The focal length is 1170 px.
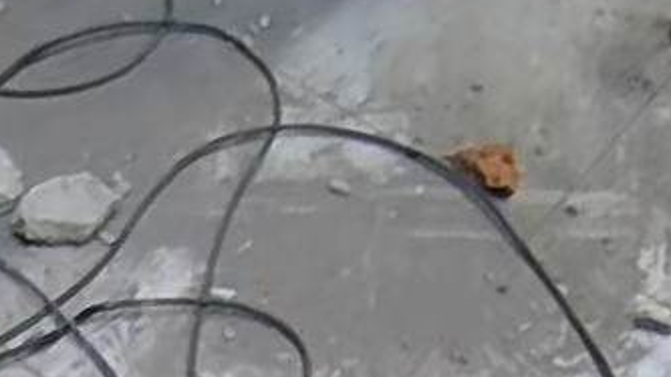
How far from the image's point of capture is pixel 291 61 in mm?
1157

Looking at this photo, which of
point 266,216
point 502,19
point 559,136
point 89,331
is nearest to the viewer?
point 89,331

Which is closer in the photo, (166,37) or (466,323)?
(466,323)

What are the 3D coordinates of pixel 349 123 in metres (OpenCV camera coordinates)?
(0.013, -0.060, 1.119)

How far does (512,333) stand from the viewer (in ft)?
3.201

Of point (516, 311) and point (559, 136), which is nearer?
point (516, 311)

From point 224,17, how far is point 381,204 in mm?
280

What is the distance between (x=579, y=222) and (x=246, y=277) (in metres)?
0.311

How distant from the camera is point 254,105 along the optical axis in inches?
43.57

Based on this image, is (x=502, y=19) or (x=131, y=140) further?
(x=502, y=19)

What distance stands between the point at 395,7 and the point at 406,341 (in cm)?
41.8

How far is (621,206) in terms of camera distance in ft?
3.573

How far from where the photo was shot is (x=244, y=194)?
103.4 centimetres

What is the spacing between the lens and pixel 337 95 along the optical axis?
113.9 cm

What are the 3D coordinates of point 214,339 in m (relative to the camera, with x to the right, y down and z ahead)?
(-0.096, 0.120, 0.924)

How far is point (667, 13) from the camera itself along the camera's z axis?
1272 millimetres

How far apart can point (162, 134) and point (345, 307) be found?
238 mm

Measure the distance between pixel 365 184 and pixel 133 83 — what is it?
240 mm

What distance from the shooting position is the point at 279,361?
91.7cm

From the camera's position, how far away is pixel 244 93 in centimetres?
111.4

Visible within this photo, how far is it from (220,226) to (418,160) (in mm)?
198

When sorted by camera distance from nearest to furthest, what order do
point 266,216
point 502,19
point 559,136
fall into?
point 266,216, point 559,136, point 502,19

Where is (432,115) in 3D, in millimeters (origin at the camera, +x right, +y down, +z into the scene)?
(91, -68, 1135)
